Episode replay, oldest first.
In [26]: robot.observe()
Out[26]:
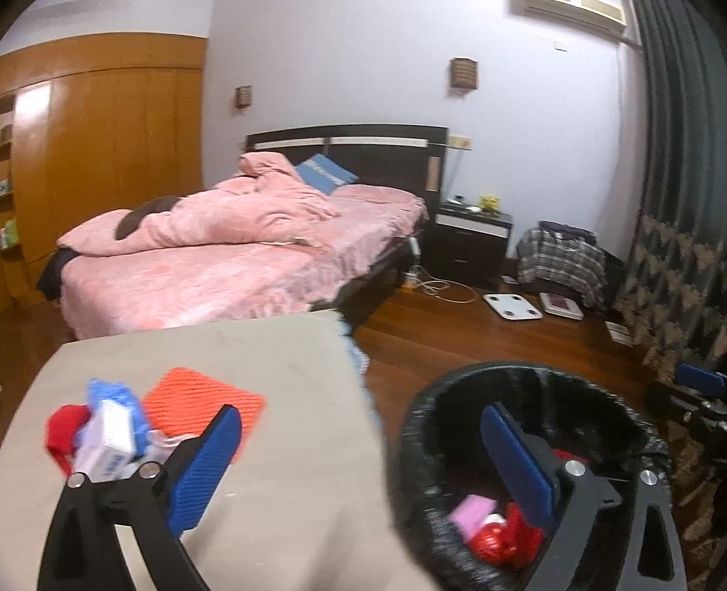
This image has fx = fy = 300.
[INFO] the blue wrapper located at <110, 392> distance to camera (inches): 9
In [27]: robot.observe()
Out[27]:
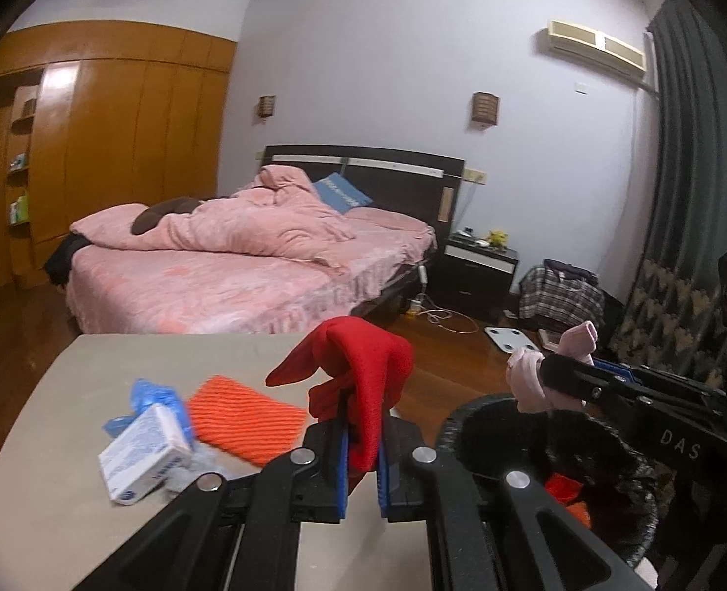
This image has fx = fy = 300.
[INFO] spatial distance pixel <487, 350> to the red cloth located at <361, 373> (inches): 65
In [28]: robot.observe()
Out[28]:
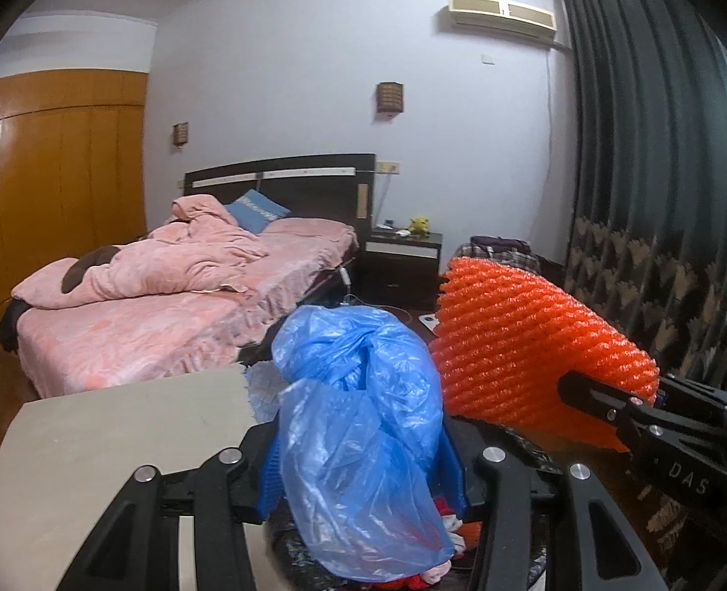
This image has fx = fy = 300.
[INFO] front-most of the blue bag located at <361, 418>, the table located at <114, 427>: blue bag
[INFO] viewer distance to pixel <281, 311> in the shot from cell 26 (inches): 34
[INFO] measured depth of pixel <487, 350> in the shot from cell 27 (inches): 61
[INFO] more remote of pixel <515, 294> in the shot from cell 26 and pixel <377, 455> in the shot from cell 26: pixel <515, 294> in the shot from cell 26
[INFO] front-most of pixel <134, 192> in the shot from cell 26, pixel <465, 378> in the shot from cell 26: pixel <465, 378> in the shot from cell 26
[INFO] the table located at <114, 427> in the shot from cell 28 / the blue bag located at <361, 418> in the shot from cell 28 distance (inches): 20
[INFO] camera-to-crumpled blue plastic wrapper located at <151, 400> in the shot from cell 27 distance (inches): 9
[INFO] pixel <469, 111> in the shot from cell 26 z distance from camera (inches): 70
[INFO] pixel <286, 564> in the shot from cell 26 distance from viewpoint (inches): 6
